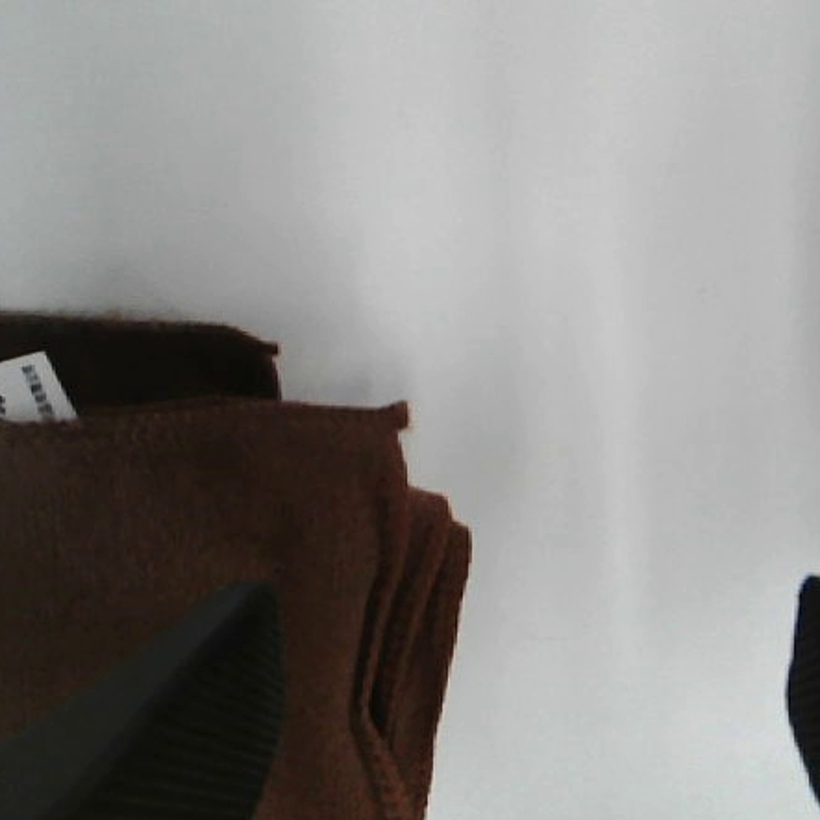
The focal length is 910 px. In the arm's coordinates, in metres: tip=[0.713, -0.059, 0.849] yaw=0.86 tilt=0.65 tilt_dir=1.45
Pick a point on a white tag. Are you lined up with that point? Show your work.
White tag: pixel (17, 389)
Going straight down, the gripper lands at: (320, 547)
Error right in the image ≈ -0.052 m
Error up in the image ≈ 0.032 m
Image right, in the arm's axes = (cos(yaw), sin(yaw)) = (cos(0.86), sin(0.86)) = (0.652, 0.758)
Image up, in the arm's axes = (-sin(yaw), cos(yaw)) = (-0.758, 0.652)
Move = error right × image right + error up × image up = -0.052 × (0.652, 0.758) + 0.032 × (-0.758, 0.652) = (-0.058, -0.019) m
New position = tip + move = (0.713, -0.059) + (-0.058, -0.019) = (0.655, -0.078) m
Length of the move = √((-0.058)² + (-0.019)²) = 0.061 m
Lined up (within 0.02 m)? 0.061 ≥ 0.02, so no
